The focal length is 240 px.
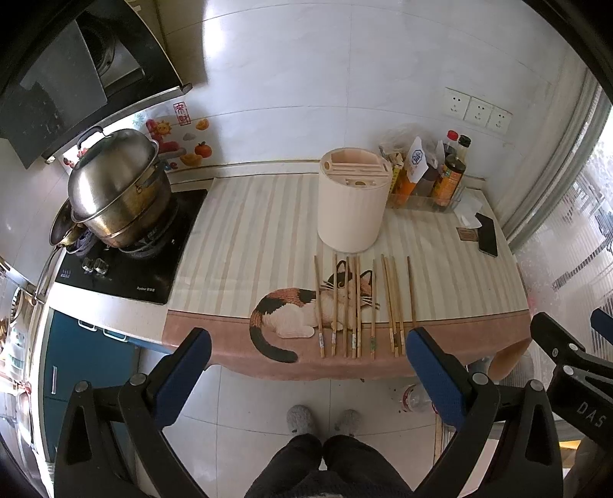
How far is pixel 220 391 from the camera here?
1.05 metres

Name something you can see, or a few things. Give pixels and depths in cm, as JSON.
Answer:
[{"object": "chopsticks", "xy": [359, 307], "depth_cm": 48.8}]

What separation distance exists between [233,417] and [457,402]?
1276mm

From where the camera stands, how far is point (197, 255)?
0.57 meters

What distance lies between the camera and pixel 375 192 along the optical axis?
40.2cm

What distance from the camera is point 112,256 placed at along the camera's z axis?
0.57m

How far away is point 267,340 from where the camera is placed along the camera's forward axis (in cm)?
46.0

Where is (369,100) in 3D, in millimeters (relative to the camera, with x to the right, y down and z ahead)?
(161, -423, 498)

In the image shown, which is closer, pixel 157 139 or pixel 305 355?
pixel 305 355

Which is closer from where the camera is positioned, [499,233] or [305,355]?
[305,355]

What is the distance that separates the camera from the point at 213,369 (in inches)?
44.32

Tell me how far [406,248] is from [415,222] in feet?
0.33

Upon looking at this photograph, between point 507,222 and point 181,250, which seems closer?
point 181,250

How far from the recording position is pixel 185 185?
72.9cm

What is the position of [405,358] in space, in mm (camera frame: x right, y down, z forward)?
(204, 204, 427)

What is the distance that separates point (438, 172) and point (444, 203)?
0.10 meters

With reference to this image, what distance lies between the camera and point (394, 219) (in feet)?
2.02

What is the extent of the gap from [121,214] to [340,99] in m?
0.62
